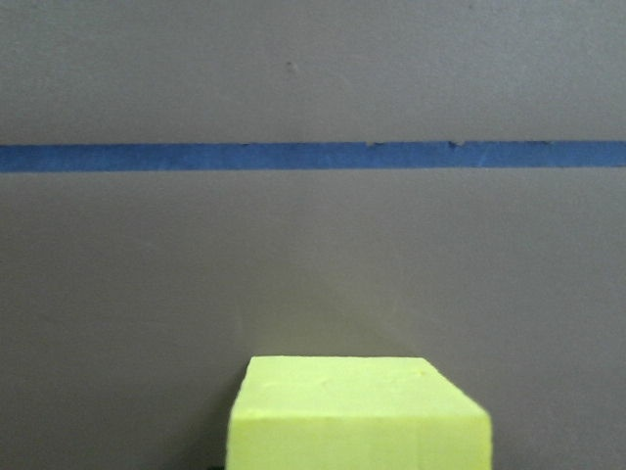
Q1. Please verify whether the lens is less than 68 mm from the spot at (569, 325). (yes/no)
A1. No

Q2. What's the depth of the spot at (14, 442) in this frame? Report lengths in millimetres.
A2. 158 mm

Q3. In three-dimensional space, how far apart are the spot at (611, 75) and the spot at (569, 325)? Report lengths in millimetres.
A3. 96 mm

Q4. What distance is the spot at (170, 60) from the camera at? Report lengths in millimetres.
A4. 165 mm

